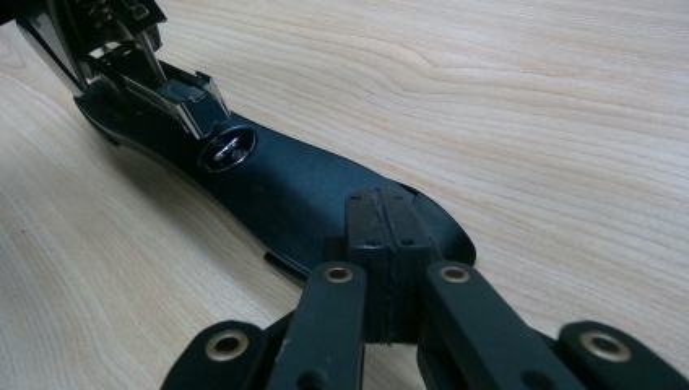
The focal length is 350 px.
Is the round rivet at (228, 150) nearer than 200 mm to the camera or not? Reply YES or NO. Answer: YES
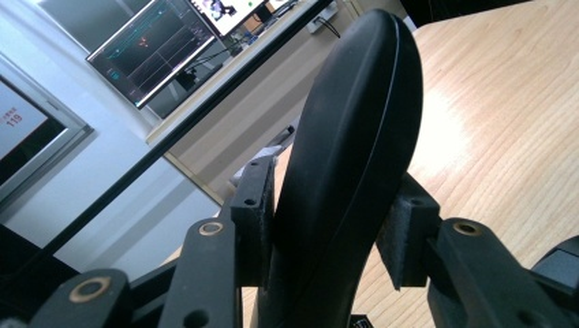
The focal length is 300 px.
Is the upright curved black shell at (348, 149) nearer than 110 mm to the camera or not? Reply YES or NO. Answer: YES
